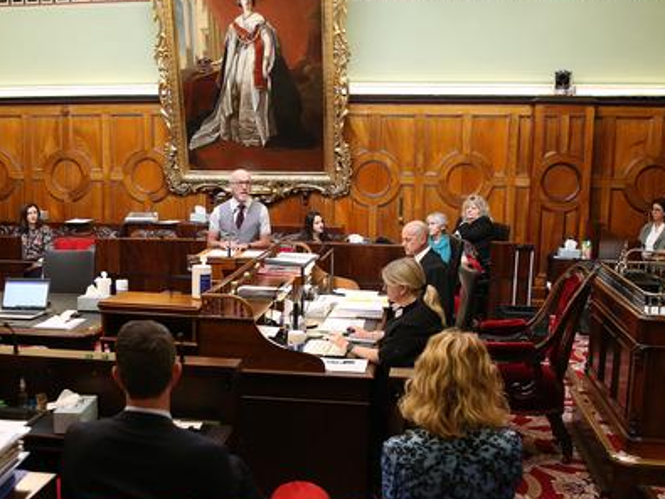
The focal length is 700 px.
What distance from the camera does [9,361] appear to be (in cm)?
336

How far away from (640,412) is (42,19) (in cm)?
877

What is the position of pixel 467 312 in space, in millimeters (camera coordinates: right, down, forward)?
(947, 443, 4947)

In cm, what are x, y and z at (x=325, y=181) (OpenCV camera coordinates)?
(-9, -88, 889)

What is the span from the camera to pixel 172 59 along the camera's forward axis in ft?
28.0

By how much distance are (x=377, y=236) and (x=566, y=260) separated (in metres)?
2.28

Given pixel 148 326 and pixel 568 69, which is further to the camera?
pixel 568 69

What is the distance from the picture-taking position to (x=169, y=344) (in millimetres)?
2280

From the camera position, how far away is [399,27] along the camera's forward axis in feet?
28.8

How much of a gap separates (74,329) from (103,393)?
1.35 meters

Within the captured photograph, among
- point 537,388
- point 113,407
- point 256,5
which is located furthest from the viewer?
point 256,5

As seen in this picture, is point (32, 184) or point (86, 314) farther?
point (32, 184)

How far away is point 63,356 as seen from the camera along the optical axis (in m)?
3.30

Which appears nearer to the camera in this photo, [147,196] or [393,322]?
[393,322]

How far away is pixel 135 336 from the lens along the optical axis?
2.24m

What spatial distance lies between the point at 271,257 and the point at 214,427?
226 centimetres

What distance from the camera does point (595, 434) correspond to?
462 cm

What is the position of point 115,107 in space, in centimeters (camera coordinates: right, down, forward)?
(-293, -192, 925)

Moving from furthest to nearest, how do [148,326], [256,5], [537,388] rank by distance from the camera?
[256,5]
[537,388]
[148,326]

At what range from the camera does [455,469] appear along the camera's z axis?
2.23 m

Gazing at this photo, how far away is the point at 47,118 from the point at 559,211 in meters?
6.85

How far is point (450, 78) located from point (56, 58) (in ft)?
17.6

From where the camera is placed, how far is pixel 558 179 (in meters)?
8.54
